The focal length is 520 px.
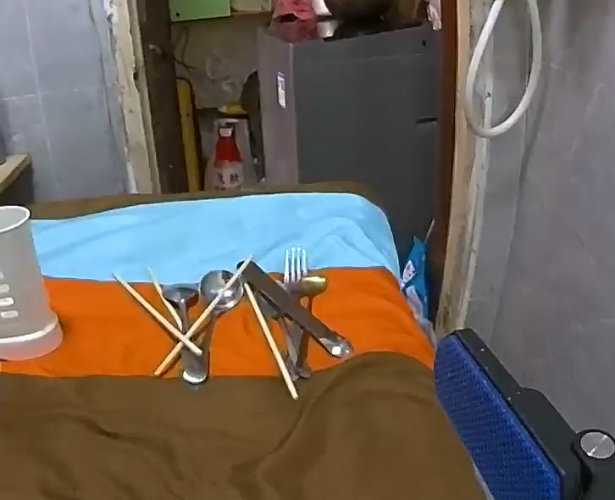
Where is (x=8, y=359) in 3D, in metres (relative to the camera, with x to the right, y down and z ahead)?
(-0.266, 0.109, 0.412)

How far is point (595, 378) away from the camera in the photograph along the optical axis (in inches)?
35.06

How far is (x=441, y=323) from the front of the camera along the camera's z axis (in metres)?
1.387

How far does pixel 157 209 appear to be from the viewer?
25.19 inches

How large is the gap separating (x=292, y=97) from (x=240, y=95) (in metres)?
0.821

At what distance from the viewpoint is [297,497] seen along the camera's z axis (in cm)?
30.9

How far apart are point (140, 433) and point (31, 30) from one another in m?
0.831

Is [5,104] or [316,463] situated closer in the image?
[316,463]

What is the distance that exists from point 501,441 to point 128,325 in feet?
1.447

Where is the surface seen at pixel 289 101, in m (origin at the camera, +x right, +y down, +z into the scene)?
(-0.045, -0.405, 1.388)

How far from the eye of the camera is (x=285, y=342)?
0.457 m

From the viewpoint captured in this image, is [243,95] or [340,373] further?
[243,95]

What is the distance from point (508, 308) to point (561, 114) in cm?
51.8

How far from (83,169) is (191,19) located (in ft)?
3.927

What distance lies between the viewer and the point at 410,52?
1357mm

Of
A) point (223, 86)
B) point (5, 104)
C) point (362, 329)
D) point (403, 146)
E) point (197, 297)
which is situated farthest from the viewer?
point (223, 86)

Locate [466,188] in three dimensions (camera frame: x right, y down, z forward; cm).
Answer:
(37.1, -13.2, 116.2)

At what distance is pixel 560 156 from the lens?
3.151 feet

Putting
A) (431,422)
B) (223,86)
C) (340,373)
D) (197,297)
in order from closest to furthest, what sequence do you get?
1. (431,422)
2. (340,373)
3. (197,297)
4. (223,86)

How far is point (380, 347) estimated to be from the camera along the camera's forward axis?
453 millimetres

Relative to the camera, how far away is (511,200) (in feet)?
3.818

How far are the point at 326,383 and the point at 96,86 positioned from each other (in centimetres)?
77.8
